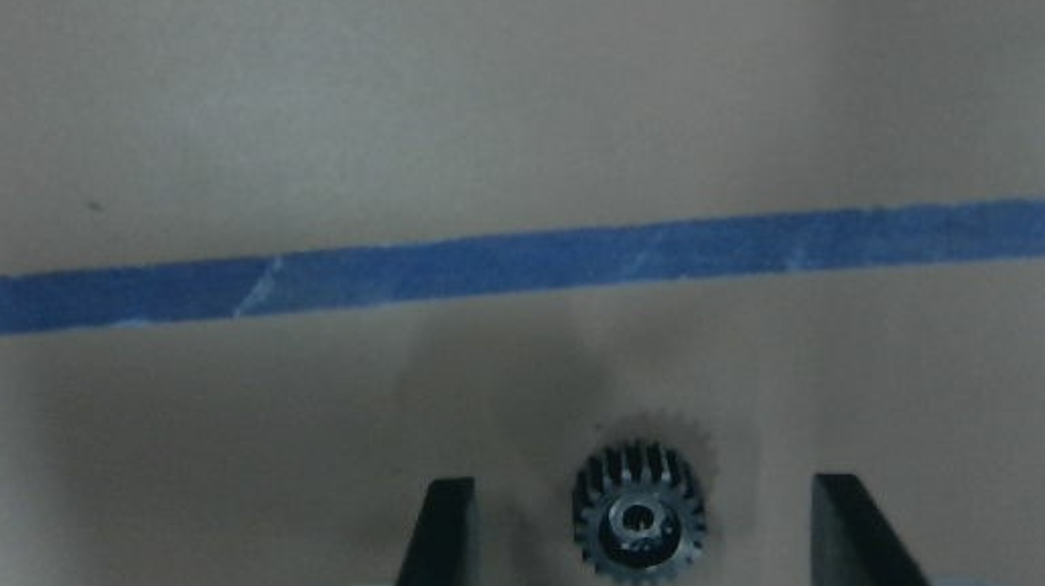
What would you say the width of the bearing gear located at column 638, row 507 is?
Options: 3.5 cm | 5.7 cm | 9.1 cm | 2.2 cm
2.2 cm
